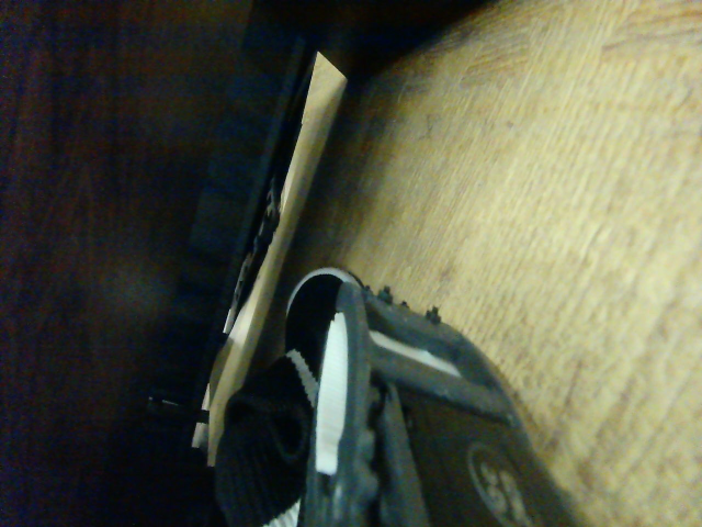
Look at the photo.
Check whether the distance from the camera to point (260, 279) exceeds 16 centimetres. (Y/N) Y
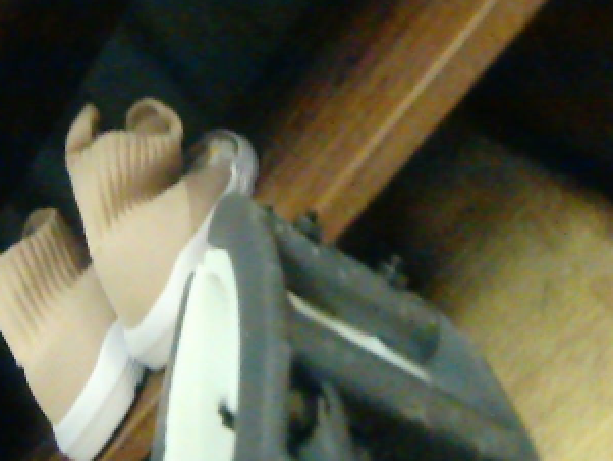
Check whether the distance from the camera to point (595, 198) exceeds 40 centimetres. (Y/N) N
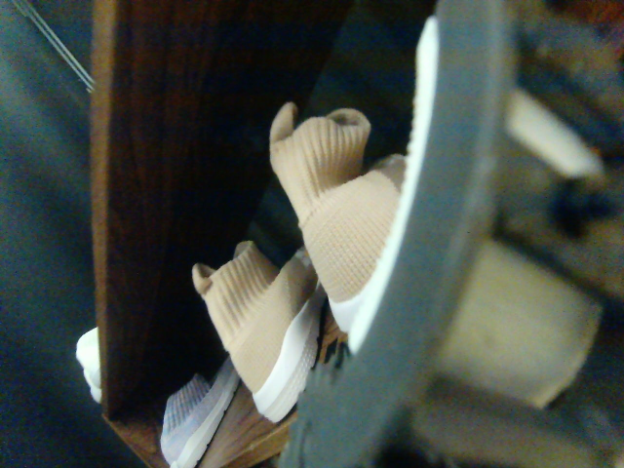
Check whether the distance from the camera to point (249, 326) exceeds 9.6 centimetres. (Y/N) Y
